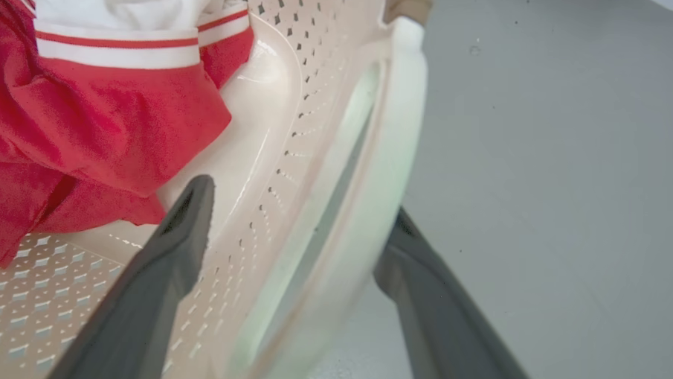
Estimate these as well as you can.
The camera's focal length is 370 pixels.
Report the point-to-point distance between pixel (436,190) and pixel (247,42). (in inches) 6.2 inches
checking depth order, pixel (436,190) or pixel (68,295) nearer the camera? pixel (68,295)
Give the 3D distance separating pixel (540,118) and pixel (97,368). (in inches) 11.2 inches
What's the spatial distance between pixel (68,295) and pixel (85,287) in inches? 0.5 inches
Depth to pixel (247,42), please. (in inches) 8.6 inches
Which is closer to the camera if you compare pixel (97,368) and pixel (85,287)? pixel (97,368)
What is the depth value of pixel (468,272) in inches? 10.4 inches
